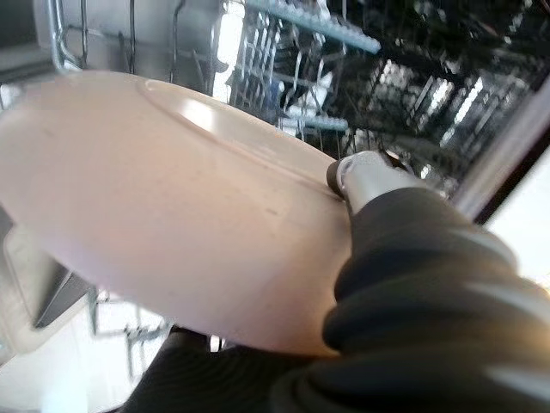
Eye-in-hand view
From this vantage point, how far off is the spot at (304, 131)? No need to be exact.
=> about 16 in
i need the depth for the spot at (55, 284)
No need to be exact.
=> about 14 in
